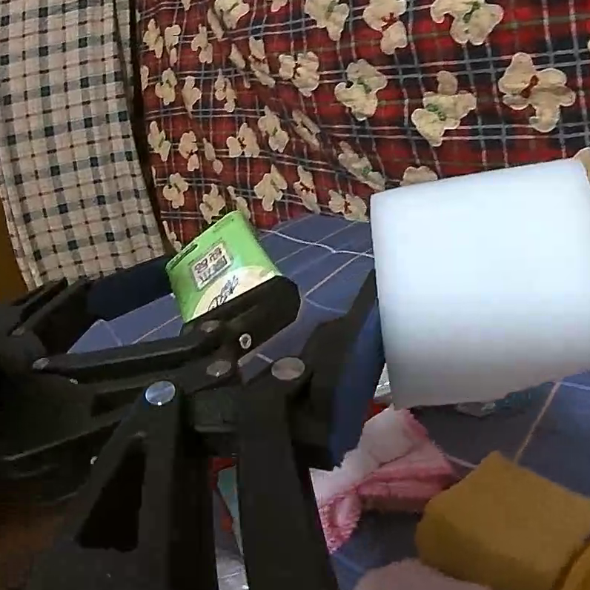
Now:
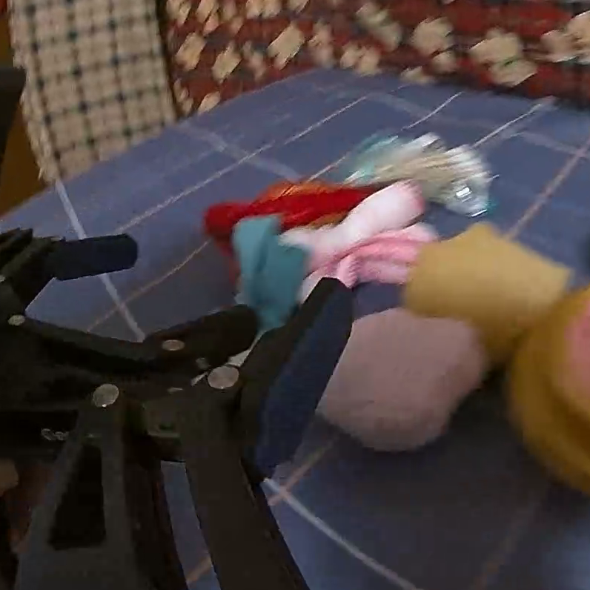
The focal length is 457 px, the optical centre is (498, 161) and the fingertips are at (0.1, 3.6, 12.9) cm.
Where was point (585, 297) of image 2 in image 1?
out of view
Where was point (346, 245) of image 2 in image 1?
[344, 486]
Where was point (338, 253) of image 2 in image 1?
[337, 495]
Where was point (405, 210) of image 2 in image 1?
[407, 437]
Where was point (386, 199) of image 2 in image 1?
[384, 426]
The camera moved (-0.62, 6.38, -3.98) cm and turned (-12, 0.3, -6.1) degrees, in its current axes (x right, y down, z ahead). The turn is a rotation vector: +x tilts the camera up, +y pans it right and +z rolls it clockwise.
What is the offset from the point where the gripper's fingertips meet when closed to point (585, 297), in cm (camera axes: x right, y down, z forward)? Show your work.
Same point in image 1: out of view, so can't triangulate
Depth by eye ~ 19.1 cm
Right of the camera ~ 3.8 cm
Down from the camera ~ 5.9 cm
Offset = (right, down, depth) - fingertips = (3.8, 5.9, 19.1) - (0.1, 3.6, 12.9) = (3.7, 2.3, 6.2) cm
Between the fingers? no
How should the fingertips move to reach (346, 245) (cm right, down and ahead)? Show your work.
Same point in image 1: (344, 486)
Lens distortion: too large to triangulate
Depth by eye ~ 24.1 cm
Right of the camera ~ -8.4 cm
Down from the camera ~ 4.7 cm
Offset = (right, down, depth) - fingertips = (-8.4, 4.7, 24.1) - (0.1, 3.6, 12.9) = (-8.5, 1.1, 11.2) cm
Between the fingers? no
